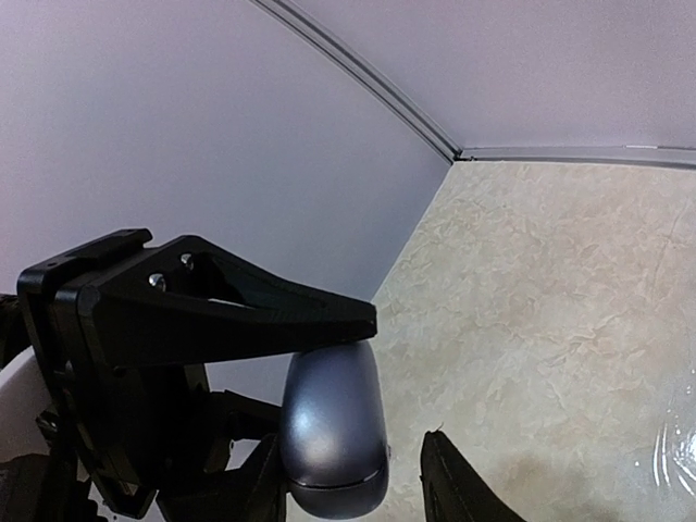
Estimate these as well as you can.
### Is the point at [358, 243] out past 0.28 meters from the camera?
Yes.

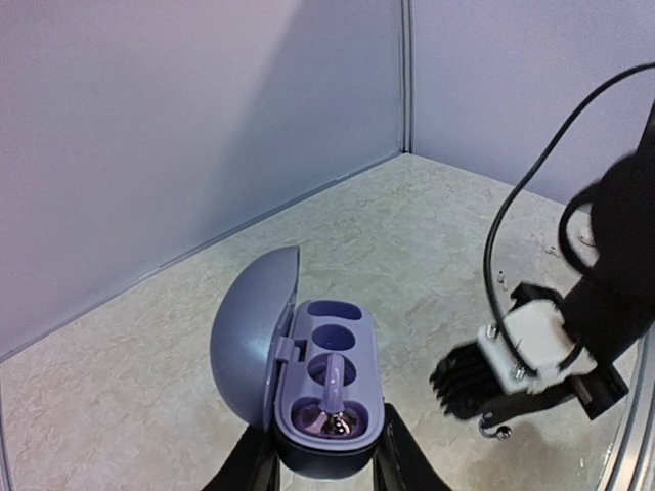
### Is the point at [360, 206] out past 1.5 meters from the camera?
No.

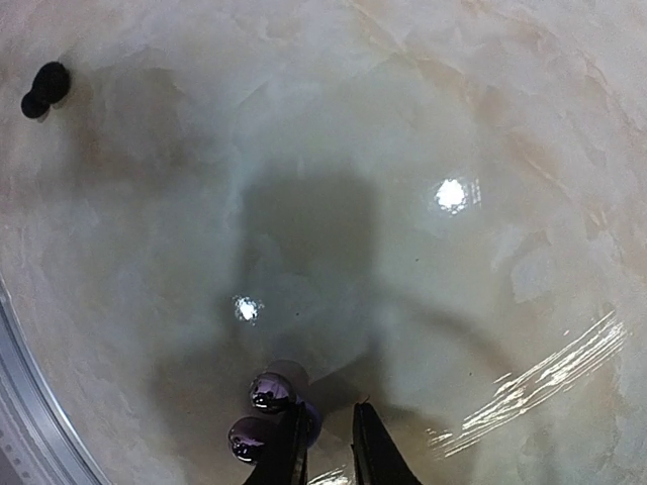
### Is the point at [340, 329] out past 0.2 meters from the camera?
No.

